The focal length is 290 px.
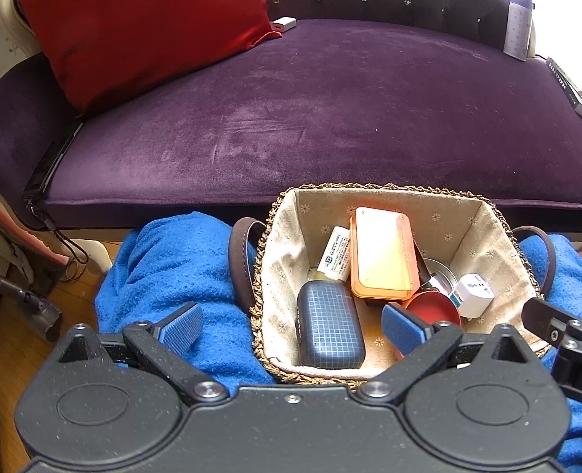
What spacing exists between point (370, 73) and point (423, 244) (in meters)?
0.254

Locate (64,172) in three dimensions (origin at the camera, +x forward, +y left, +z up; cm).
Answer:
(32.1, 34.2, 9.7)

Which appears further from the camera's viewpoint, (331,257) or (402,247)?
(331,257)

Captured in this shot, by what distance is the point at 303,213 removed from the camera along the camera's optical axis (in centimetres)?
27.7

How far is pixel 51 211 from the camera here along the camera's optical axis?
32.7cm

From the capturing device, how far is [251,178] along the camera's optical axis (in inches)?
11.23

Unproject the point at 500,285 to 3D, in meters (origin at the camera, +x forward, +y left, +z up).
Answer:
(0.214, -0.199, -0.046)

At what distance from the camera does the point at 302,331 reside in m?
0.202

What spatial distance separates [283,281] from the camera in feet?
0.737

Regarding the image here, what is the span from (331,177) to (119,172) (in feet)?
0.850

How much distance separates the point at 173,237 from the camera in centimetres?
21.6

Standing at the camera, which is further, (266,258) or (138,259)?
(138,259)

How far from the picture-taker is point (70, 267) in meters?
0.691

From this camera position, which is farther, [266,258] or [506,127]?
[506,127]

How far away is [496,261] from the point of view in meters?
0.223

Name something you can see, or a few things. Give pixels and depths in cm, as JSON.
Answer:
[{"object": "dark grid-pattern case", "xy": [329, 330], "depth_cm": 19.9}, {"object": "woven basket", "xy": [265, 258], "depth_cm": 21.2}, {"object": "red round lid", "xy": [432, 303], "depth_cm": 23.0}, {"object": "blue blanket", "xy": [169, 265], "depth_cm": 18.7}, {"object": "orange box", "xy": [383, 254], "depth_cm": 23.5}, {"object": "white tube", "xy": [335, 254], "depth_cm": 26.7}]

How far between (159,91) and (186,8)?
14.5 cm

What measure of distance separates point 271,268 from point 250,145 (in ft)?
0.510
